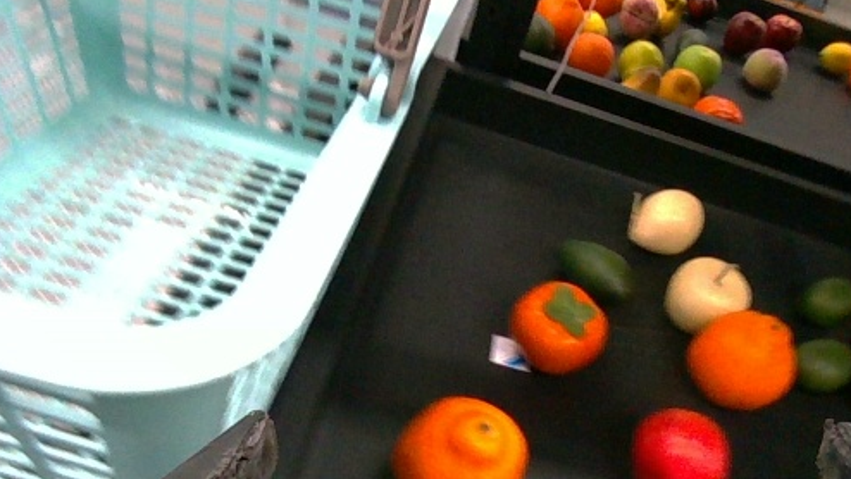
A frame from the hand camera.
From the end effector fingertips to the pale mint basket at (162, 150) it is 44 centimeters.
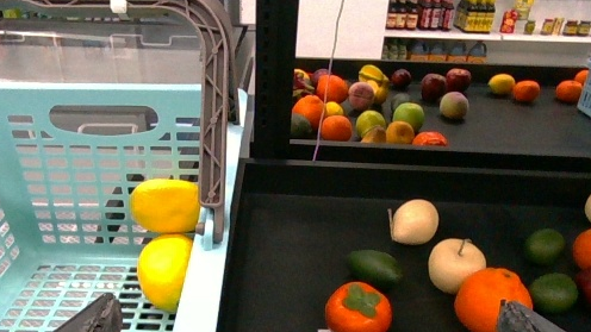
From the end effector fingertips to the lemon at (162, 262) it is 34 centimeters.
